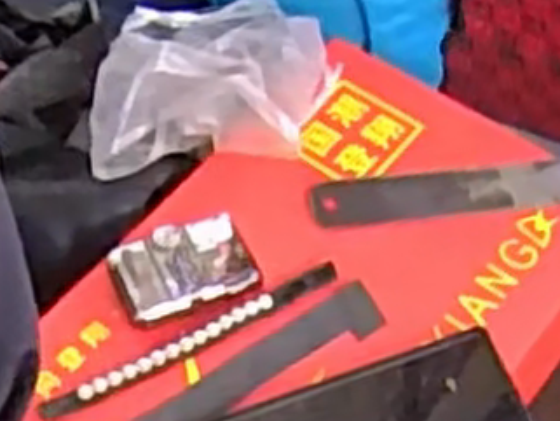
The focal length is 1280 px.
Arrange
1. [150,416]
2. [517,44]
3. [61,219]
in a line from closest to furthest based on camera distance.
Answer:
1. [150,416]
2. [61,219]
3. [517,44]

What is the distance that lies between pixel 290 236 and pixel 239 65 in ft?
0.32

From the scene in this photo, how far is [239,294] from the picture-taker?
66.1 cm

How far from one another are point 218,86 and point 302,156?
0.199ft

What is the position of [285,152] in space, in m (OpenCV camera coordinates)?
(0.003, -0.032, 0.712)

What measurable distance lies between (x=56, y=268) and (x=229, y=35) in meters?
0.16

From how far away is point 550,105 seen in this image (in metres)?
0.82

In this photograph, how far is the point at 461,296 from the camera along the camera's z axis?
25.89 inches

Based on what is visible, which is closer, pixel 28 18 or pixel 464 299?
pixel 464 299

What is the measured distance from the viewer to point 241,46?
70.1 cm

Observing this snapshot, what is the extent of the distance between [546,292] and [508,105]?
214 mm

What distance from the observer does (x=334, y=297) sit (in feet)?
2.18

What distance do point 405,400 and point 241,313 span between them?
9.6 centimetres

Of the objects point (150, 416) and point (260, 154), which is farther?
point (260, 154)

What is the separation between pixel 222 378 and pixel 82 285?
90 millimetres

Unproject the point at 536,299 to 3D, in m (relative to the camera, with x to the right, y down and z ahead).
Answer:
(0.133, 0.046, 0.657)

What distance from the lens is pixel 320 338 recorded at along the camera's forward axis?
655mm

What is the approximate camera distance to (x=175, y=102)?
0.70 meters

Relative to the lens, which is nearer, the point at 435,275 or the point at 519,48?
the point at 435,275

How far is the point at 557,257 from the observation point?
669mm

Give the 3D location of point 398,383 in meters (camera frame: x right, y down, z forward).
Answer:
(0.059, 0.085, 0.630)

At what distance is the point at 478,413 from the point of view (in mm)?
618

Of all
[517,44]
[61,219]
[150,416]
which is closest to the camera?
[150,416]
